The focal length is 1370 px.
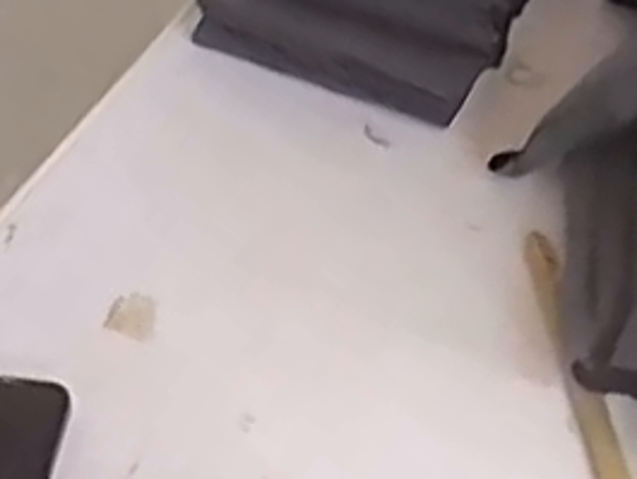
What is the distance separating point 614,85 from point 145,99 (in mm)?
237

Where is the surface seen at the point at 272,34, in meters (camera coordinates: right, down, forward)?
(-0.024, -0.108, 0.728)

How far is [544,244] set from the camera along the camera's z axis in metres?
0.649

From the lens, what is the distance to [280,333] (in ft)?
2.051

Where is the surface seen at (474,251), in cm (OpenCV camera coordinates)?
(7.5, 0.6, 65.2)

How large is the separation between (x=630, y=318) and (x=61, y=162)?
0.288m

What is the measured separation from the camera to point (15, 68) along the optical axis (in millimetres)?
1944

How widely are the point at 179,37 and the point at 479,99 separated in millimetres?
164

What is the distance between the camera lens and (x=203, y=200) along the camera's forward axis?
0.675m

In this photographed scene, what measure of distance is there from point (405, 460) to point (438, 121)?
0.200 meters

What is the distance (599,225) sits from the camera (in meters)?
0.644

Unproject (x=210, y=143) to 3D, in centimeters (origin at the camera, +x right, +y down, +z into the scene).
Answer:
(-5.5, -4.9, 69.6)

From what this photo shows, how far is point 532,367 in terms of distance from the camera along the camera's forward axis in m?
0.604

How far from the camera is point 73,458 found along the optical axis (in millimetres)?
568

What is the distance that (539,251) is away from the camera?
64.7 cm

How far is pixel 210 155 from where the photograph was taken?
0.693 m

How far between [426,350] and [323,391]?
5.3 centimetres
